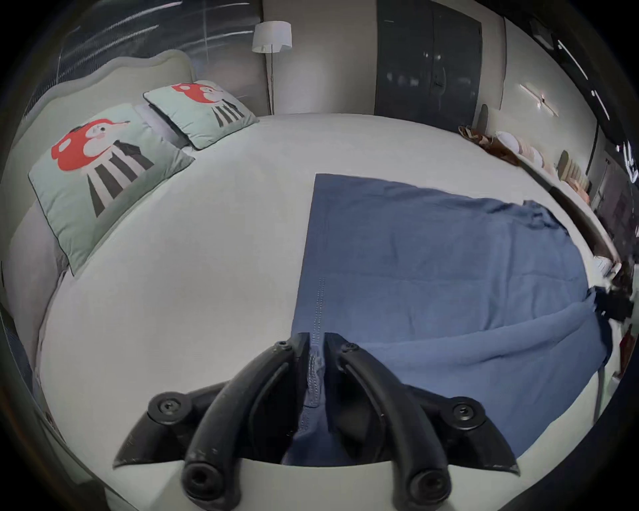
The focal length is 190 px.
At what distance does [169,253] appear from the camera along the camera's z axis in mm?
186

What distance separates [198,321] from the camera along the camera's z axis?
13.4 cm

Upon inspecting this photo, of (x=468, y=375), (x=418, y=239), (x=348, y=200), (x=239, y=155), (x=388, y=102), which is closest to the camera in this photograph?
(x=468, y=375)

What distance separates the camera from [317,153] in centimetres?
35.6

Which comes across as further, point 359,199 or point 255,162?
point 255,162

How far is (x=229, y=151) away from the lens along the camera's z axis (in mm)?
433

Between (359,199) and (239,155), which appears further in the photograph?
(239,155)

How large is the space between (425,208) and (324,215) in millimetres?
135

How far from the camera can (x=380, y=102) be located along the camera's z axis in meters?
1.82

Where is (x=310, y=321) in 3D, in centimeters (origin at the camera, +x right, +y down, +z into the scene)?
(-0.7, 5.0, 13.6)

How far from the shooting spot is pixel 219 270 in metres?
0.17

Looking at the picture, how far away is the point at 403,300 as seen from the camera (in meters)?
0.14

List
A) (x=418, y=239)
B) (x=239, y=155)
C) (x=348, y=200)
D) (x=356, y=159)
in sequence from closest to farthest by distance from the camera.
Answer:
(x=418, y=239), (x=348, y=200), (x=356, y=159), (x=239, y=155)

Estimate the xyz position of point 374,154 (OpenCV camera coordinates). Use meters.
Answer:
(0.115, -0.213, 0.356)

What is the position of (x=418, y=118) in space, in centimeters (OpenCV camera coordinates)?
(131.4, -182.5, 188.4)

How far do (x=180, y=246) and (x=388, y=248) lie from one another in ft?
0.79

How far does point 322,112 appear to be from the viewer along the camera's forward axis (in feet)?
6.60

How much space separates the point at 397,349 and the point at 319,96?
270.0 cm

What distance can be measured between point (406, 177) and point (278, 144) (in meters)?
0.32

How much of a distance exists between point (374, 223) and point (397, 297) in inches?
3.57

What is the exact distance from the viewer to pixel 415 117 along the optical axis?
6.178 feet

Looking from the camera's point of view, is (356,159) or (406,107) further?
(406,107)

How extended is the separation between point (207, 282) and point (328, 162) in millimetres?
285
